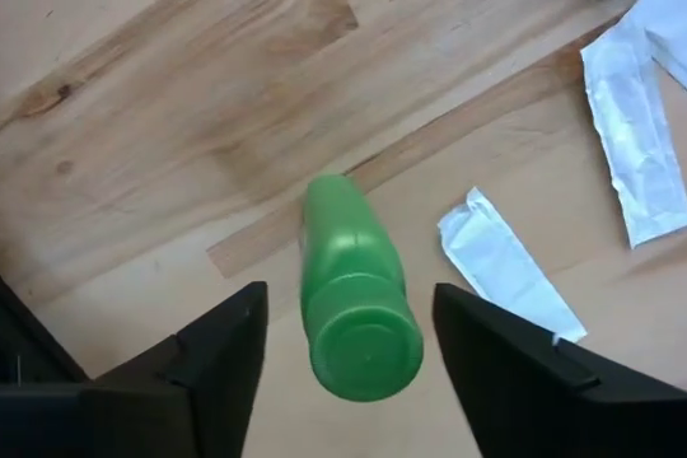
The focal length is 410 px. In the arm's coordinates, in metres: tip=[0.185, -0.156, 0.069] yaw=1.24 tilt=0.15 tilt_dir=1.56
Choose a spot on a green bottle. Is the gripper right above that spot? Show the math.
Green bottle: pixel (365, 342)
Going straight down, the gripper lands at: (348, 304)
Error right in the image ≈ -0.004 m
Error up in the image ≈ 0.008 m (measured in the arm's xy plane; from this camera angle, the point appears below the landing spot)
Image right, in the arm's axes = (cos(yaw), sin(yaw)) = (cos(1.24), sin(1.24)) = (0.325, 0.946)
Image up, in the arm's axes = (-sin(yaw), cos(yaw)) = (-0.946, 0.325)
Move = error right · image right + error up · image up = -0.004 · (0.325, 0.946) + 0.008 · (-0.946, 0.325) = (-0.009, -0.001) m
New position = tip + move = (0.185, -0.156) + (-0.009, -0.001) = (0.176, -0.157) m
Distance to move = √((-0.009)² + (-0.001)²) = 0.009 m
Lined up (within 0.02 m)? 0.009 < 0.02, so yes
